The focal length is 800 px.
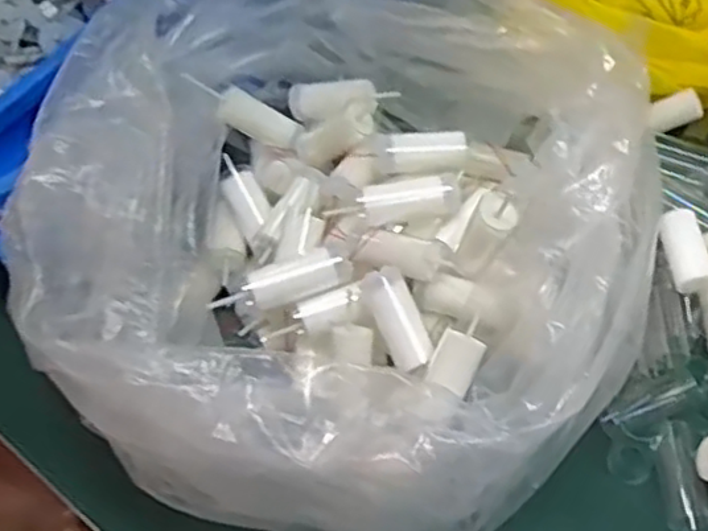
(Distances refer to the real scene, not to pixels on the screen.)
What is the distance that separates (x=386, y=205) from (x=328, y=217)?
0.04 m

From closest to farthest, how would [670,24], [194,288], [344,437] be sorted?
1. [344,437]
2. [194,288]
3. [670,24]

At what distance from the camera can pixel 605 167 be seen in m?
0.34

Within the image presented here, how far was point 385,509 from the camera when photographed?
1.102 feet

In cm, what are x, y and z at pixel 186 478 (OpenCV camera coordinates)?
(-6.9, 9.3, 35.9)

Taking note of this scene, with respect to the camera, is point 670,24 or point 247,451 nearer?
point 247,451

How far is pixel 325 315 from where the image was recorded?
38.9cm

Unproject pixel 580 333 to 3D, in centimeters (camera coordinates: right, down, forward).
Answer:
(9.9, 3.0, 33.3)

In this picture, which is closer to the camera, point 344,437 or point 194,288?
point 344,437

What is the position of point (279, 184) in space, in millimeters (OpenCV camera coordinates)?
(-37, -43, 455)

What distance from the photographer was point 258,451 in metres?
0.31

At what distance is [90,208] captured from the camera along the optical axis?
0.39m

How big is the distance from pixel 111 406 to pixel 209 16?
0.796 feet

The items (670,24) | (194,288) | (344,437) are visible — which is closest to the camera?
(344,437)

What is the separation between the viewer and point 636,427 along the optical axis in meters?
0.37

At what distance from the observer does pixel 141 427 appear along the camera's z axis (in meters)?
0.34

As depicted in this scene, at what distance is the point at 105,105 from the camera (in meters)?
0.42

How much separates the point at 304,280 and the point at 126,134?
0.372 feet

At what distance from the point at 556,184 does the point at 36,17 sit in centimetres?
38.1

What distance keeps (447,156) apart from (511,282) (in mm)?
99

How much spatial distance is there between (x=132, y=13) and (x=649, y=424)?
13.19 inches

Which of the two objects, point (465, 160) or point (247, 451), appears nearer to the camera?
point (247, 451)

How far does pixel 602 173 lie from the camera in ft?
1.12
